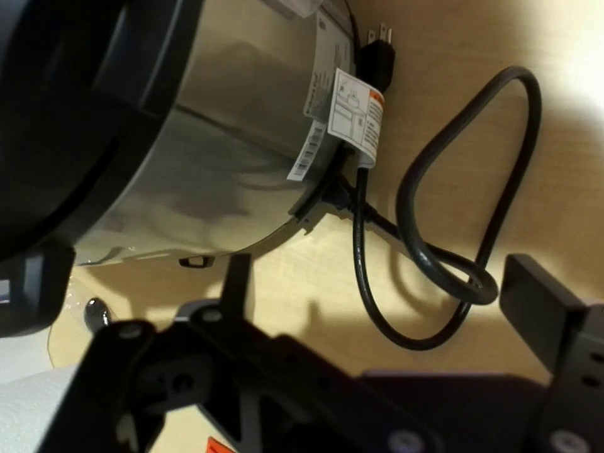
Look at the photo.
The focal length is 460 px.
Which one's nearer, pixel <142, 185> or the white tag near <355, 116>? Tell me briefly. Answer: The nearer to the camera, of pixel <142, 185> and the white tag near <355, 116>, is pixel <142, 185>.
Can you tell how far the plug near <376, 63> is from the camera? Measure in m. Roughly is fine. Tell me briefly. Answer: The depth of the plug near <376, 63> is 0.33 metres.
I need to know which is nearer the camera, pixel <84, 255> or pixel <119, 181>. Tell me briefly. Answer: For pixel <84, 255> versus pixel <119, 181>, closer to the camera is pixel <119, 181>.
